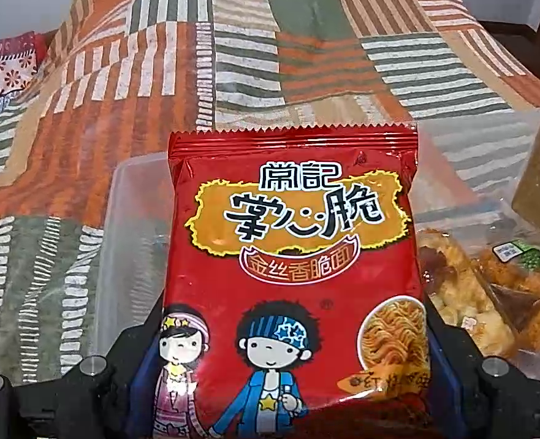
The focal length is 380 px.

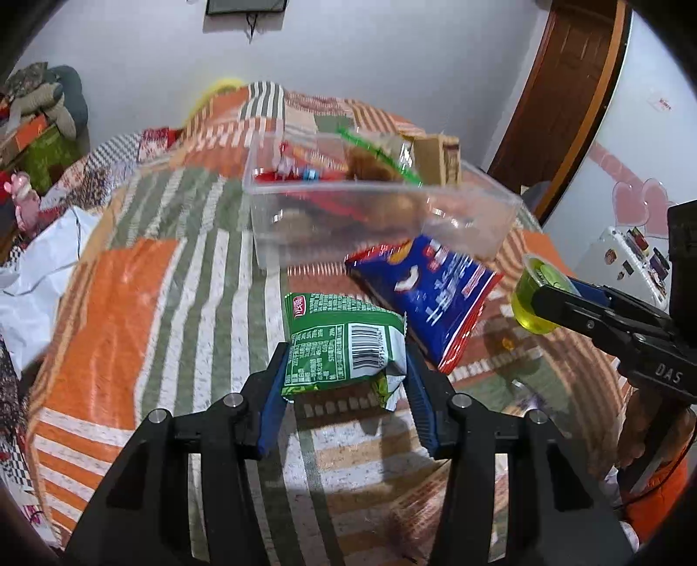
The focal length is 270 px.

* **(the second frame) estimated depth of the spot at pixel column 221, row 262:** 21cm
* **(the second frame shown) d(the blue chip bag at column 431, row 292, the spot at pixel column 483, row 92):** 221cm
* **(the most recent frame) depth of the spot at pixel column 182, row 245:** 22cm
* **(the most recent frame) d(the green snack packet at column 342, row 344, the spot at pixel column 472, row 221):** 19cm
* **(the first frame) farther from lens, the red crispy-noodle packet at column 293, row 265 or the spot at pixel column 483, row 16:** The spot at pixel column 483, row 16
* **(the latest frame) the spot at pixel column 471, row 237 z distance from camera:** 25cm
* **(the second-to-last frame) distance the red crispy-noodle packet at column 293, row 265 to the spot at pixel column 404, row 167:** 5cm
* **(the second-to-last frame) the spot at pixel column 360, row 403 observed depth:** 7cm
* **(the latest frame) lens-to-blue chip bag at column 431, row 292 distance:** 17cm
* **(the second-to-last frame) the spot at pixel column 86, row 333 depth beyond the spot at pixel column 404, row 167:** 5cm
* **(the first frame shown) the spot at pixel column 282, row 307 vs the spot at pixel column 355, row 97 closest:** The spot at pixel column 282, row 307
